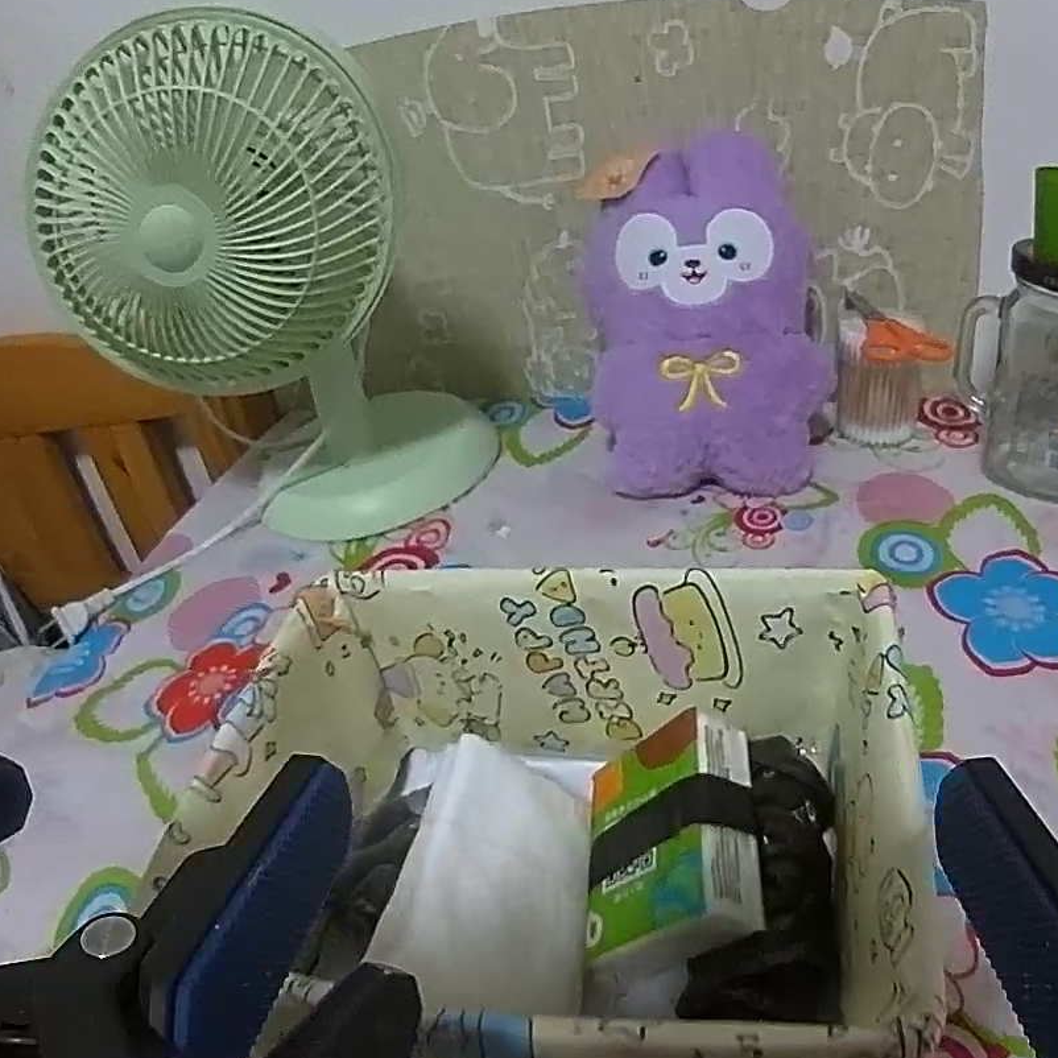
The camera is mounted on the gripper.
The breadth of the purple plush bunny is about 120 mm.
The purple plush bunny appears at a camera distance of 435 mm.
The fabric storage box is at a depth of 288 mm.
